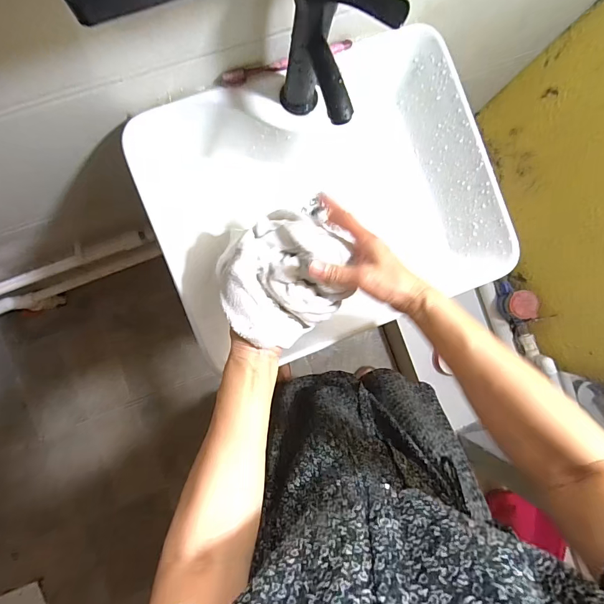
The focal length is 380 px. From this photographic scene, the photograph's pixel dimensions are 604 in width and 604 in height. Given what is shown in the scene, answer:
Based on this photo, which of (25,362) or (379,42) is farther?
(25,362)

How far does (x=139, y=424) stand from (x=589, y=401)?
153.5 cm

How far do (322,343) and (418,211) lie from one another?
1.021ft

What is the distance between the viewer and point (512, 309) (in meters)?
1.121

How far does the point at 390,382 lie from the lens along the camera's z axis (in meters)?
0.882

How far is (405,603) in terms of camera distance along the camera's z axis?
22.7 centimetres

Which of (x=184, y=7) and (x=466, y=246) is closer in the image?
(x=184, y=7)

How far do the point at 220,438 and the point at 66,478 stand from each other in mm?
1189

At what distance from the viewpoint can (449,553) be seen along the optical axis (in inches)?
9.92

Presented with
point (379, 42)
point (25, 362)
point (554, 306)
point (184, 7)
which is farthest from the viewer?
point (25, 362)

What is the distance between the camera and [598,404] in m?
1.251

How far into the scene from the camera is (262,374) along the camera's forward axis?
1.423 feet

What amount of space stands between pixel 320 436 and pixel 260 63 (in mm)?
525

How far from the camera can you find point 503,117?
102.3cm

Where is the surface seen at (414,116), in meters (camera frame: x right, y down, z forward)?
(0.181, -0.299, 0.618)

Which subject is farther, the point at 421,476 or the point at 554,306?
the point at 554,306

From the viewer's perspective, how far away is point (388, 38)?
0.587 metres

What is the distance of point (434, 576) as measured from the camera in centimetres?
23.9

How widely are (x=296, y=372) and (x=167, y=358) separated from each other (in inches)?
18.23

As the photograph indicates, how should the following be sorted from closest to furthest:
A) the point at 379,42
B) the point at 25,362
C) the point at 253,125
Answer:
1. the point at 253,125
2. the point at 379,42
3. the point at 25,362

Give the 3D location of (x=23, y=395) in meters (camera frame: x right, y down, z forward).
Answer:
(-0.918, 0.307, 1.262)

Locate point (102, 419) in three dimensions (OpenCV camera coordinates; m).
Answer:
(-0.682, 0.403, 1.310)

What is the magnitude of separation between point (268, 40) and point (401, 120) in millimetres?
265
